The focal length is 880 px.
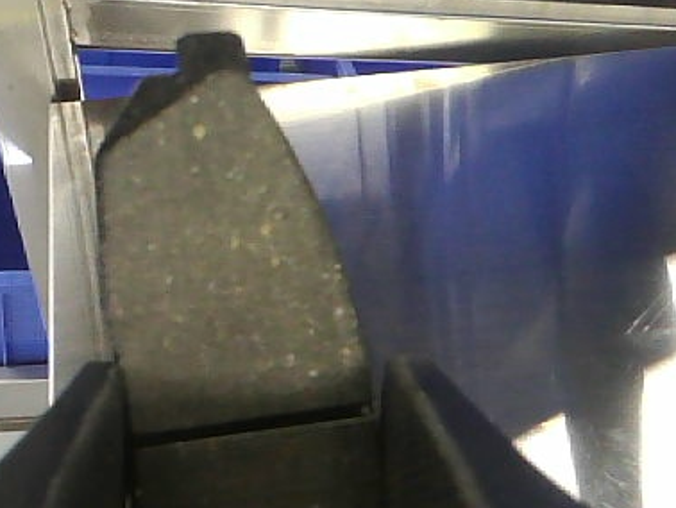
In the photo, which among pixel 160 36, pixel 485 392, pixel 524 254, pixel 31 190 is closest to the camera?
pixel 485 392

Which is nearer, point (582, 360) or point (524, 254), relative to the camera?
point (582, 360)

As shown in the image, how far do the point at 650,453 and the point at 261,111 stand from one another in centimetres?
37.2

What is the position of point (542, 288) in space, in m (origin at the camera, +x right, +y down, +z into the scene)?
(0.113, 0.019, 0.507)

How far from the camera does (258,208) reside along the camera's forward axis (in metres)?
0.12

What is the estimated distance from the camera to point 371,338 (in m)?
0.47

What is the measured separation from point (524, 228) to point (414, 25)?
188mm

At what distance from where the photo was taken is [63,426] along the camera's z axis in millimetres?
95

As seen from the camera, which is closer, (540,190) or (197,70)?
(197,70)

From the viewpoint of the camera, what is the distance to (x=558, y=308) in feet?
1.63

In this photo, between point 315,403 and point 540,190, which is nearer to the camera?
point 315,403

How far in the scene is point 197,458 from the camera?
0.356ft

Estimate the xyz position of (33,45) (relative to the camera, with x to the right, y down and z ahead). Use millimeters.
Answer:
(-198, -135, 553)

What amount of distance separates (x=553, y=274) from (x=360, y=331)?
0.42 metres

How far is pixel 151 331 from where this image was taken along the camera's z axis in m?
0.11

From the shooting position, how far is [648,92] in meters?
0.65

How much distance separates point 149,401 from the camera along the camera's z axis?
0.354ft

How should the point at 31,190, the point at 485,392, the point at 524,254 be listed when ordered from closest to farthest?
the point at 485,392 → the point at 524,254 → the point at 31,190

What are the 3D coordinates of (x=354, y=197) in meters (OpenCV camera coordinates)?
(0.010, -0.035, 0.543)

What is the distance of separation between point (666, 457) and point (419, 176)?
0.699 feet

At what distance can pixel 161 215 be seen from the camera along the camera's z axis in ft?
0.39

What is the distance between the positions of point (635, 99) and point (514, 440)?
0.31 metres

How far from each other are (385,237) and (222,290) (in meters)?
0.41
